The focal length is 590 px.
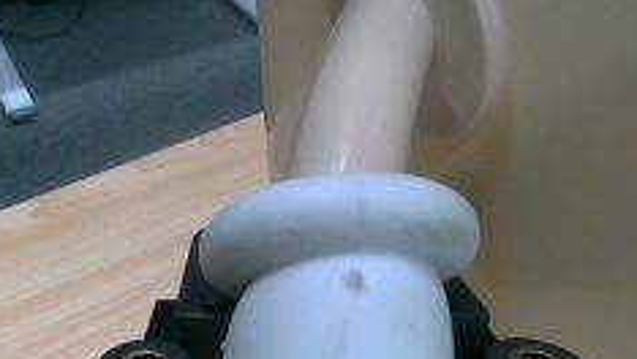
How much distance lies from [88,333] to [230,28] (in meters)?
1.563

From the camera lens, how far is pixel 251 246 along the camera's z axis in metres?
0.082

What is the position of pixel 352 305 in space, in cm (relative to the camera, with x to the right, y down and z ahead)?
(0.4, 1.6, 7.4)

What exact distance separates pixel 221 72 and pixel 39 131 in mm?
497

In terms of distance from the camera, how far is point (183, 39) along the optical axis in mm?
1694

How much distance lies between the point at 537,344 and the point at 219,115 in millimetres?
1406

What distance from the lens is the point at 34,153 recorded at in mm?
1283

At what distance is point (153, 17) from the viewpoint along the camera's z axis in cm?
176.5

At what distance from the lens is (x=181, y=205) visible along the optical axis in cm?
36.1

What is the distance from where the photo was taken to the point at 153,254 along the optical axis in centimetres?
33.1

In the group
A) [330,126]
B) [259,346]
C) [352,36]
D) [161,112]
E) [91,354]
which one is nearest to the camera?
[259,346]

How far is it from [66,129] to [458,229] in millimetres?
1417

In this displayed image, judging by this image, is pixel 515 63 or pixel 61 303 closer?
pixel 515 63

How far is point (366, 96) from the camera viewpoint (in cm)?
10.5

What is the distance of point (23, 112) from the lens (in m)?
1.356

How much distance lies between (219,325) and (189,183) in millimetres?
303

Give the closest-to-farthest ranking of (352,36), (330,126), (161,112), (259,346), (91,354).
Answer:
(259,346) → (330,126) → (352,36) → (91,354) → (161,112)

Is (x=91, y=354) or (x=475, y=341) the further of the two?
(x=91, y=354)

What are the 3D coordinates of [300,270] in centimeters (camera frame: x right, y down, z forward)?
(-0.3, 1.2, 7.9)

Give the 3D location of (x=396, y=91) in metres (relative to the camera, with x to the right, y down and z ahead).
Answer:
(0.013, -0.016, 0.110)

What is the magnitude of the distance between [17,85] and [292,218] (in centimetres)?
154.5

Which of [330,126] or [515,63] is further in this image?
[515,63]

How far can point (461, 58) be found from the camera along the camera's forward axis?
0.131 meters
